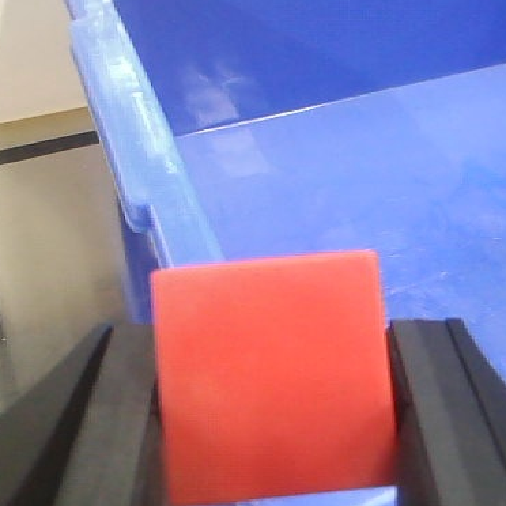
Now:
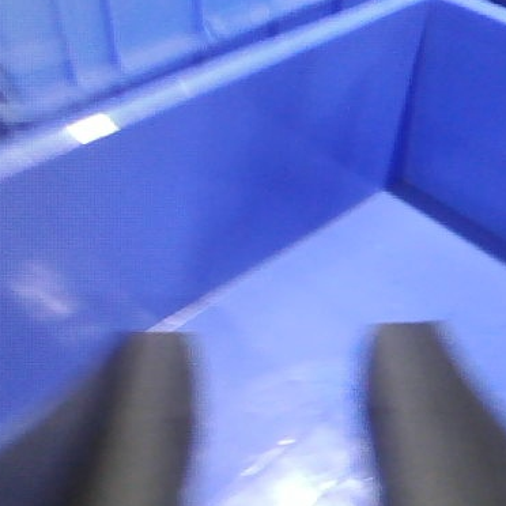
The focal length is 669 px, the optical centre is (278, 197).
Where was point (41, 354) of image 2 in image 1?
[255, 76]
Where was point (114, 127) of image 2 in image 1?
out of view
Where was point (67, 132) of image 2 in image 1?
out of view
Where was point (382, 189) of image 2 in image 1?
out of view
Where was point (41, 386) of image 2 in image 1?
[247, 106]
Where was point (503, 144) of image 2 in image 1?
out of view
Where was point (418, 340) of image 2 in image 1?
on the gripper
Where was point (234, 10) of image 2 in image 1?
out of view
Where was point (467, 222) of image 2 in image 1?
out of view
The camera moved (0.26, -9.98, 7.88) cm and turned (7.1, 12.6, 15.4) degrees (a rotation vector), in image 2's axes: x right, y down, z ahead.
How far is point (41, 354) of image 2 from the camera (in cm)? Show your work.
Match in image 1: (255, 76)
Lens distortion: small
With the camera's turn undone = (255, 76) rotated by (-7.1, -12.6, -15.4) degrees = (86, 187)
Disparity in y = 187 - 354 = -167 px
Pixels from centre = 187 - 197 = -10 px
Depth = (focal length × move down - pixels from centre × move ahead) / disparity = (669 × (-9.98) - (-10) × 7.88) / (-167) = (-6676.62 - (-78.8)) / (-167) = -6597.82 / (-167) = 39.5 cm
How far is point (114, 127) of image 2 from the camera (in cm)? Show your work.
Match in image 1: out of view, so can't triangulate
Depth ≈ 36.5 cm
